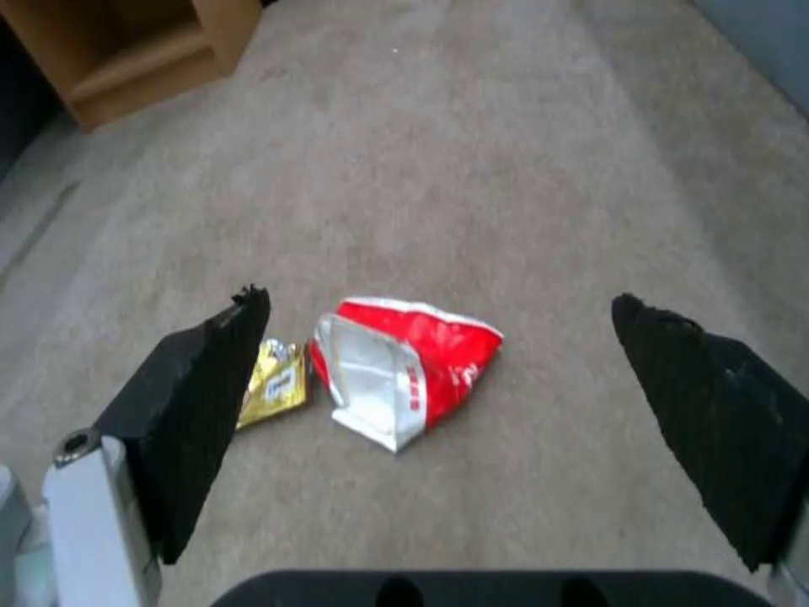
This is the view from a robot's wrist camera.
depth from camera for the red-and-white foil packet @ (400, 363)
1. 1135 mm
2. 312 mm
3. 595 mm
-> 2
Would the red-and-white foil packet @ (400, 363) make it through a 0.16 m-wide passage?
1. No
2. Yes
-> 2
